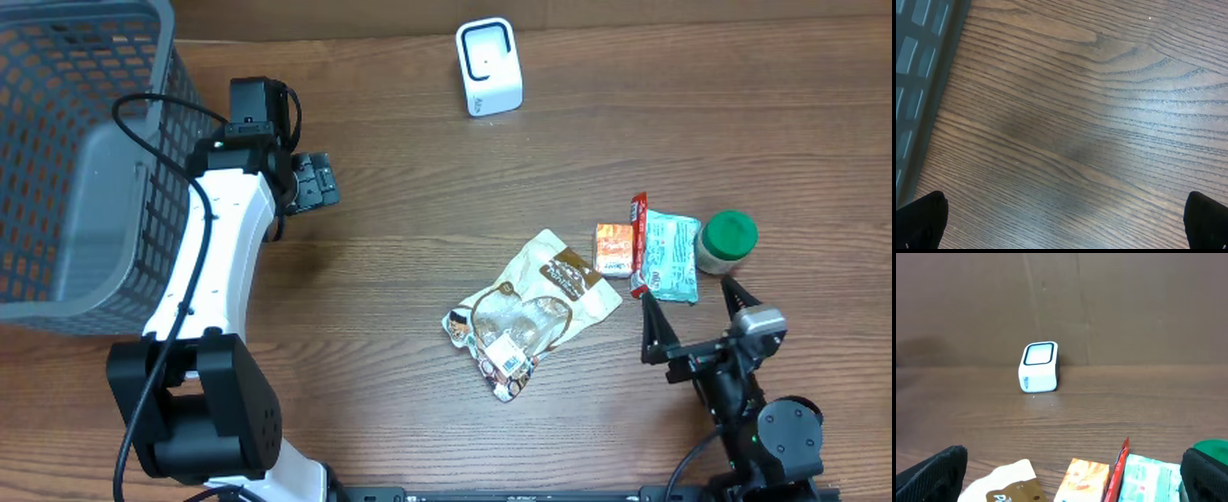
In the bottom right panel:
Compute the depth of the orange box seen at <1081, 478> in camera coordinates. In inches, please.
Around 10.8 inches
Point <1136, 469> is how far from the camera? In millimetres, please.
Around 272 millimetres
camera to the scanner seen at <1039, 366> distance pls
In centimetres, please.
Around 52.4 centimetres
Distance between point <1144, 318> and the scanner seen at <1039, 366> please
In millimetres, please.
Around 279 millimetres
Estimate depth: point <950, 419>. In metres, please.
Around 0.494 metres
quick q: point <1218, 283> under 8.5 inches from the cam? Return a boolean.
False
